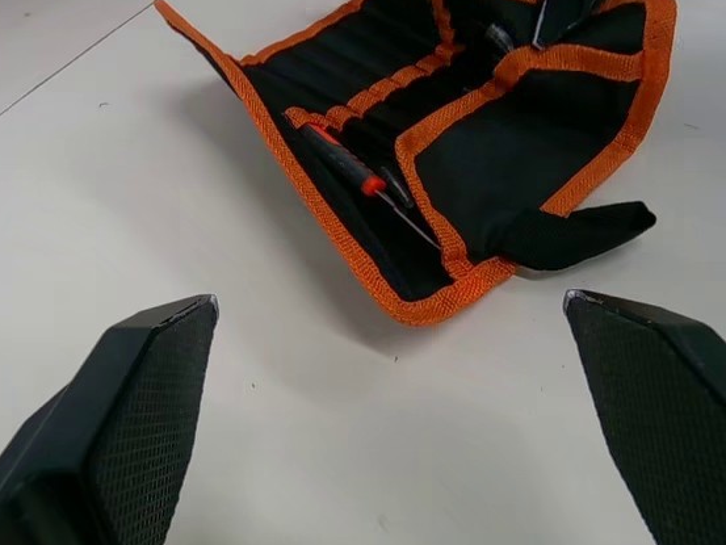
Input: quick q: the counter at x=322, y=469 under 200 mm from the cam? (yes/no)
Output: yes
Input: quick q: the tool roll at x=479, y=170 under 100 mm from the cam? (yes/no)
Output: no
Input: quick q: the spot at pixel x=407, y=531 under 70 mm from the cam? (yes/no)
Output: no
Input: quick q: the spot at pixel x=449, y=152 under 110 mm from the cam? (yes/no)
Output: no
Input: quick q: the spot at pixel x=218, y=217 under 520 mm from the cam? (yes/no)
Output: yes
Input: quick q: the spot at pixel x=487, y=226 under 92 mm from the cam? (yes/no)
Output: no
Input: Give the depth of the spot at pixel x=575, y=281 relative to the camera.
Output: 187 mm
Input: How far into the scene is the spot at pixel x=647, y=458, counting from the camera?
Output: 78 mm
